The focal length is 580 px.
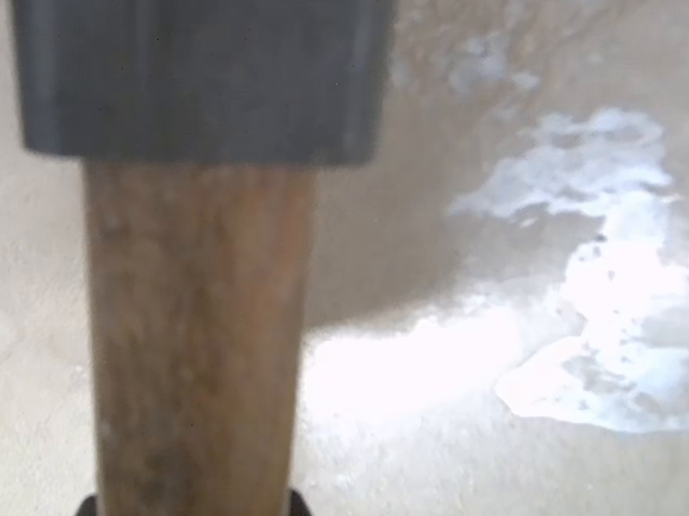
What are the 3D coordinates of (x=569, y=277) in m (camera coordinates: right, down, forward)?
(0.038, 0.003, 0.119)

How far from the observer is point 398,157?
0.11 meters

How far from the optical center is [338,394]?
130 mm

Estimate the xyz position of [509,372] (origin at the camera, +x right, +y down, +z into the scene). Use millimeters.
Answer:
(29, 20, 127)

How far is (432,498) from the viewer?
139mm

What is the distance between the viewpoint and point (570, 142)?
0.11 m

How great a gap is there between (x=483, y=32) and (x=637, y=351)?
0.06 meters

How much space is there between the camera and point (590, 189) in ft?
0.37

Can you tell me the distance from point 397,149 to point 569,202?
3.0 cm

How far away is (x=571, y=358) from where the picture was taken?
12.5 cm

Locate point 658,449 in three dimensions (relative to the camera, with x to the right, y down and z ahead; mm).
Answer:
(56, 33, 133)

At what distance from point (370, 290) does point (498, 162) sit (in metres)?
0.03

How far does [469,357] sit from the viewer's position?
0.13m

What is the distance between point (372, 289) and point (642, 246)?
45 millimetres

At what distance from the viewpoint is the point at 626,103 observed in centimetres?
10.7

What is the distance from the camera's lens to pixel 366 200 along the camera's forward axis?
0.371 feet

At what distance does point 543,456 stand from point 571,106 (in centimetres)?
6.6

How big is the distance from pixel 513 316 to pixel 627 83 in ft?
0.14
